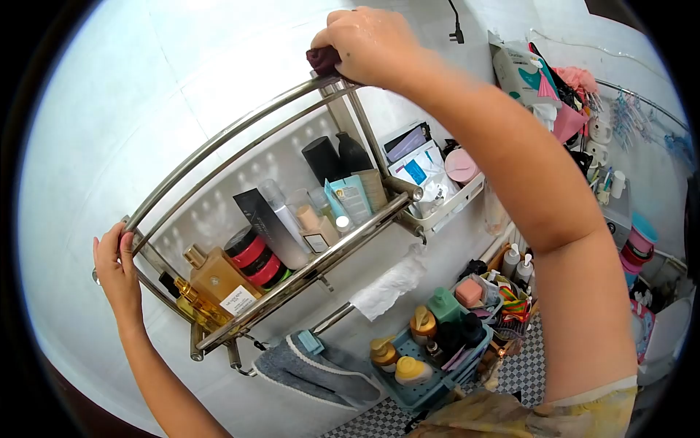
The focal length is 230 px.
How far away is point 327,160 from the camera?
1.170 feet

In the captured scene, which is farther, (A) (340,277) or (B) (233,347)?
(A) (340,277)

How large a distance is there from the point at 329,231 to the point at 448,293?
1.176ft

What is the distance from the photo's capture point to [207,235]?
1.115 ft

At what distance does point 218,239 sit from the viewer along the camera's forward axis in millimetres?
352

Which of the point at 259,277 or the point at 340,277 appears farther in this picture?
the point at 340,277

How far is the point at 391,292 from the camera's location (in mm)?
422

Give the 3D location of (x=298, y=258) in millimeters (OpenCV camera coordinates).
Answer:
(-95, 46, 325)

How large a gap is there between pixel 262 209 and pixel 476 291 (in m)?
0.675

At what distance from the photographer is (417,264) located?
0.418 metres

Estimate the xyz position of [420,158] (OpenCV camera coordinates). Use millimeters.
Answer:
(127, -149, 460)

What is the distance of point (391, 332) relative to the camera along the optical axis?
77.2cm

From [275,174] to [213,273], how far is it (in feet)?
0.648

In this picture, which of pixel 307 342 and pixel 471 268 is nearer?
pixel 307 342

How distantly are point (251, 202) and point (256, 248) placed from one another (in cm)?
7.4

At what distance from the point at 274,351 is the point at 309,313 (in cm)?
19.0

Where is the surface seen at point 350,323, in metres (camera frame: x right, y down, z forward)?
(-0.036, 0.297, 0.656)

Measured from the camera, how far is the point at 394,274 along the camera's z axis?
1.339 feet

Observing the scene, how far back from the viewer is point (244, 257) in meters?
0.287

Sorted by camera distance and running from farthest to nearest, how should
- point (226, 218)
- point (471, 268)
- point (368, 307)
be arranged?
point (471, 268), point (368, 307), point (226, 218)

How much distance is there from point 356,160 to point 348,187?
0.187 ft

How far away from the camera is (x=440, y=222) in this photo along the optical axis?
0.472m

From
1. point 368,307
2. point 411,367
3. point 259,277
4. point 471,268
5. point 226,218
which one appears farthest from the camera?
point 471,268
